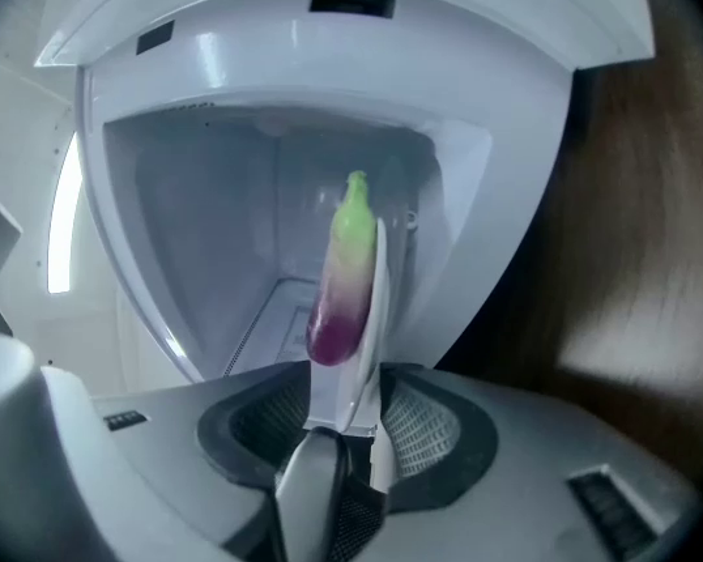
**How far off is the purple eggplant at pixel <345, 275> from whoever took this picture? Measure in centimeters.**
roughly 9.8 cm

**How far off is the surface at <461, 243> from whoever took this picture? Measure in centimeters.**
roughly 7.8 cm

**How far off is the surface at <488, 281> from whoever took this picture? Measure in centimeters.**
roughly 8.5 cm

